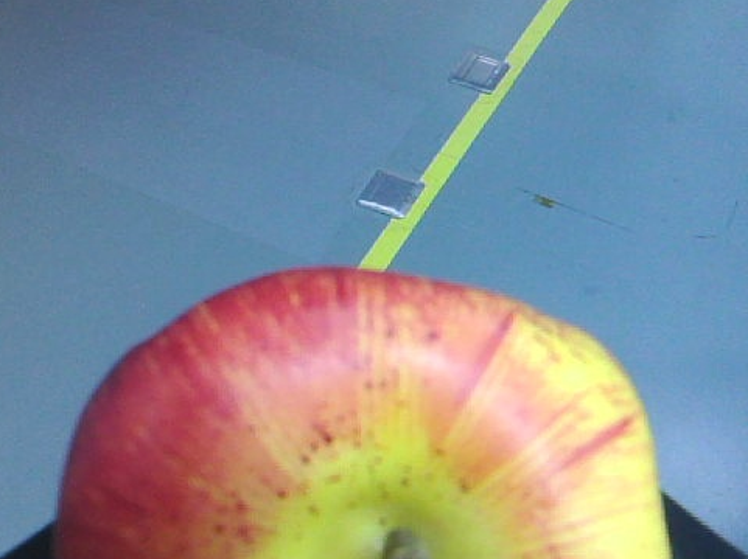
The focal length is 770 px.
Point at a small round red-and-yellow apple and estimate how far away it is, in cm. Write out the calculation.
Location: (358, 489)
Edge pixels: (62, 489), (658, 489)
Span in the image = 658 - 62 = 596 px
Real span ≈ 6.7 cm
Depth = focal length × real span / span in the image = 770 × 6.7 / 596 = 8.7 cm
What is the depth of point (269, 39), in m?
1.984
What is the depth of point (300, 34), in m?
1.987
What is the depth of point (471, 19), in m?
1.970
